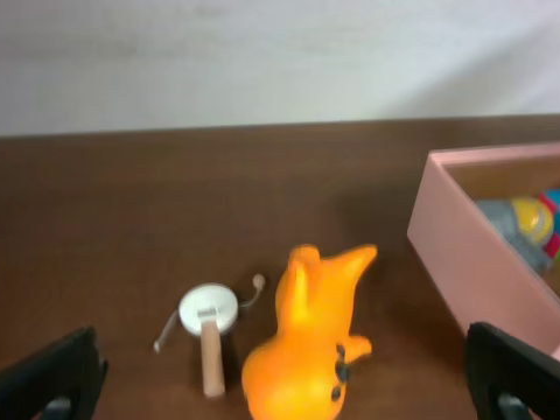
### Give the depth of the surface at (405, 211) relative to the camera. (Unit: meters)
Roughly 0.442 m

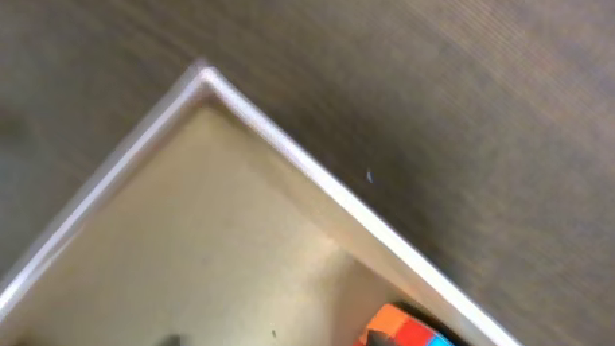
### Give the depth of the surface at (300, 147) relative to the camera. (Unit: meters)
Roughly 0.227 m

